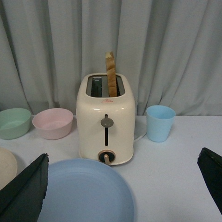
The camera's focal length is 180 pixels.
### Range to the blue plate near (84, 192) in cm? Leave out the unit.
36.9

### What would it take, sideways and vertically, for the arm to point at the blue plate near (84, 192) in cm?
4.1 to the left and 25.3 down

